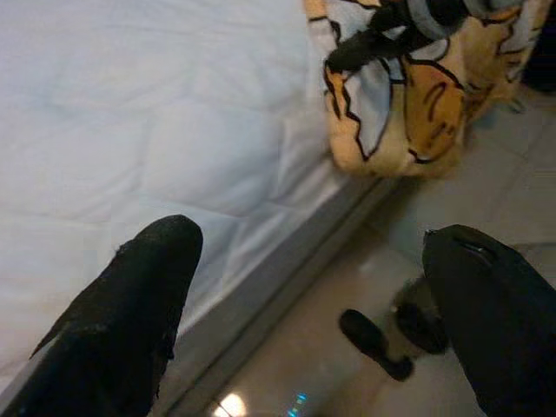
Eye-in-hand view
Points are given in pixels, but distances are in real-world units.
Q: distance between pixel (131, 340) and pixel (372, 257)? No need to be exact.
Straight line: 86 cm.
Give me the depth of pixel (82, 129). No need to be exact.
Maybe 30 cm.
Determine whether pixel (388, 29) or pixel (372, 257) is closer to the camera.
Pixel (388, 29), I think.
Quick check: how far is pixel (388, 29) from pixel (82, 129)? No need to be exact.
Close to 27 cm.
